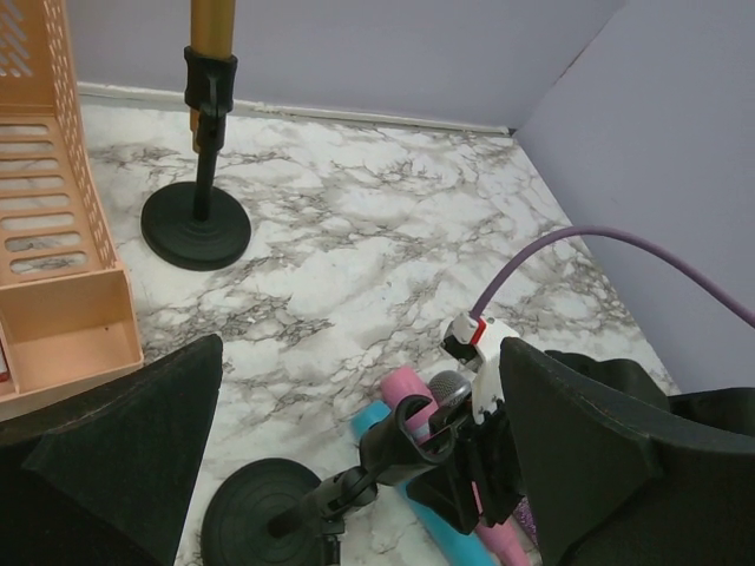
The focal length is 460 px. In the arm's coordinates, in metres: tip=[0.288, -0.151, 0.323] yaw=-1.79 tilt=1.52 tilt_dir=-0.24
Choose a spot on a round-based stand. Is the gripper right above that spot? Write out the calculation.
Round-based stand: at (192, 244)
Going straight down, the gripper lands at: (210, 514)
Gap right in the image ~ -0.073 m
Gap up in the image ~ 0.248 m
Image right, in the arm's axes = (cos(yaw), sin(yaw)) = (cos(-1.79), sin(-1.79)) = (-0.217, -0.976)
Image up, in the arm's axes = (-sin(yaw), cos(yaw)) = (0.976, -0.217)
Move = gap right * image right + gap up * image up = -0.073 * (-0.217, -0.976) + 0.248 * (0.976, -0.217) = (0.258, 0.017) m
Target = tip + move = (0.288, -0.151) + (0.258, 0.017) = (0.546, -0.134) m
Length of the move = sqrt(0.258**2 + 0.017**2) = 0.259 m
Lined up (within 0.02 m)? 0.259 >= 0.02, so no
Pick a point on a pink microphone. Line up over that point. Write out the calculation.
Pink microphone: at (402, 383)
Going straight down, the gripper lands at: (210, 514)
Gap right in the image ~ 0.158 m
Gap up in the image ~ 0.131 m
Image right, in the arm's axes = (cos(yaw), sin(yaw)) = (cos(-1.79), sin(-1.79)) = (-0.217, -0.976)
Image up, in the arm's axes = (-sin(yaw), cos(yaw)) = (0.976, -0.217)
Move = gap right * image right + gap up * image up = 0.158 * (-0.217, -0.976) + 0.131 * (0.976, -0.217) = (0.094, -0.183) m
Target = tip + move = (0.288, -0.151) + (0.094, -0.183) = (0.382, -0.334) m
Length of the move = sqrt(0.094**2 + (-0.183)**2) = 0.206 m
Lined up to begin with (within 0.02 m)? 0.206 >= 0.02, so no
